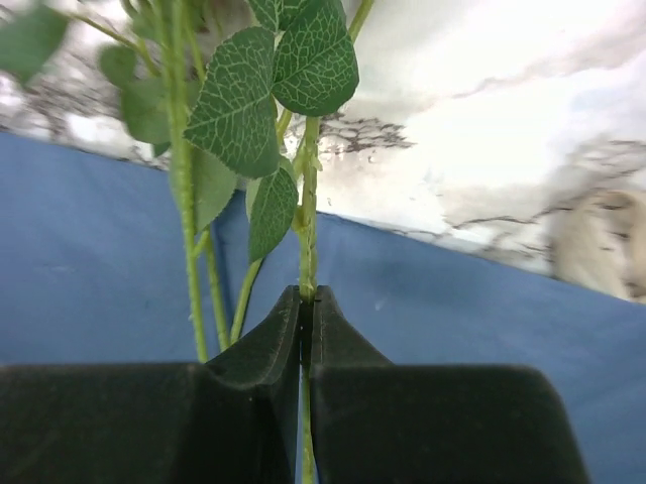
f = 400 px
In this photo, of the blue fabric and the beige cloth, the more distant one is the blue fabric.
